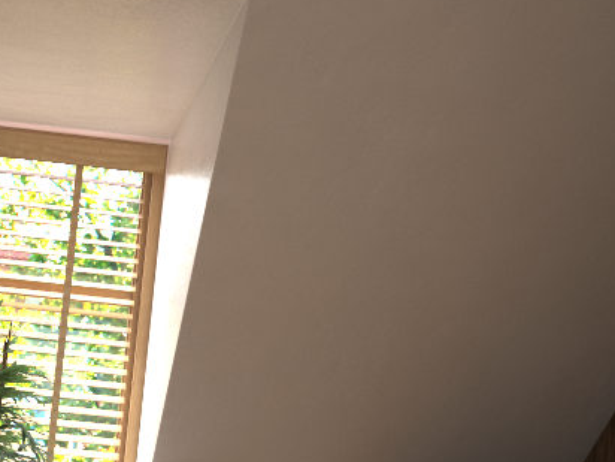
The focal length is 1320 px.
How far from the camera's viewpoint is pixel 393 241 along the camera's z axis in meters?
3.31

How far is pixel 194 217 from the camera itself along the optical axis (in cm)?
342

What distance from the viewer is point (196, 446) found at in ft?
12.7

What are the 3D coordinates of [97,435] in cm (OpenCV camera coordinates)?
(-74, 72, 460)

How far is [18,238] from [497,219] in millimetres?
1993

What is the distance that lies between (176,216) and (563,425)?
128cm

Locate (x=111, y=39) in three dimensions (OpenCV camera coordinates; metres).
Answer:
(-0.48, -0.47, 3.26)

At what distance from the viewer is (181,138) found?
13.6ft

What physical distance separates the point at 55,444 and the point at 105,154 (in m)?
1.03

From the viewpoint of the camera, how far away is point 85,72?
3.64m

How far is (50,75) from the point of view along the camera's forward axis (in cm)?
371

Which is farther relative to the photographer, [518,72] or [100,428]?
[100,428]

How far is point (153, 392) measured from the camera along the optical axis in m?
4.16

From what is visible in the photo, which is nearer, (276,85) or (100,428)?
(276,85)

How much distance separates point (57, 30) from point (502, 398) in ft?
5.24

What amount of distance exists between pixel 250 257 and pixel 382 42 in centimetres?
71

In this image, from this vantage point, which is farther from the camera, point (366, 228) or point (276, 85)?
point (366, 228)

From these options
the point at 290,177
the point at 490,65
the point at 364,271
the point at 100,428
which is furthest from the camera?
the point at 100,428

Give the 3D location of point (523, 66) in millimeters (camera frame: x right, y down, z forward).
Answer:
(459, -351, 2956)

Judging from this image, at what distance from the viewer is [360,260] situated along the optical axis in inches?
132

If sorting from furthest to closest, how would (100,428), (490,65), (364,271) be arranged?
(100,428), (364,271), (490,65)

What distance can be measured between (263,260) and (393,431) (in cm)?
81

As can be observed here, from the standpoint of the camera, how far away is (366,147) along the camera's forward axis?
10.1 feet
